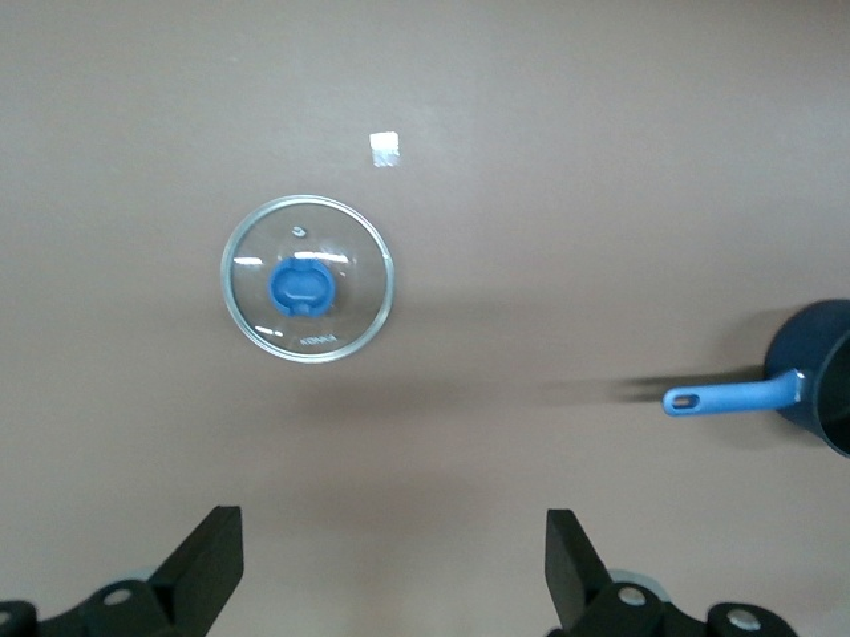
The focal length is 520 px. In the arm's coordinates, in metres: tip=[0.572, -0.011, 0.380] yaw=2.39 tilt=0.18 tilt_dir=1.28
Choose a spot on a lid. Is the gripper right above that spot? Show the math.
Lid: at (308, 275)
Going straight down, the gripper lands at: (388, 292)
Gap right in the image ≈ -0.075 m
Gap up in the image ≈ 0.027 m
Image right, in the arm's axes = (cos(yaw), sin(yaw)) = (cos(2.39), sin(2.39)) = (-0.731, 0.683)
Image up, in the arm's axes = (-sin(yaw), cos(yaw)) = (-0.683, -0.731)
Move = gap right × image right + gap up × image up = -0.075 × (-0.731, 0.683) + 0.027 × (-0.683, -0.731) = (0.036, -0.071) m
Target = tip + move = (0.572, -0.011) + (0.036, -0.071) = (0.608, -0.082) m
Distance to move = √(0.036² + (-0.071)²) = 0.080 m
Lined up (within 0.02 m)? 0.080 ≥ 0.02, so no
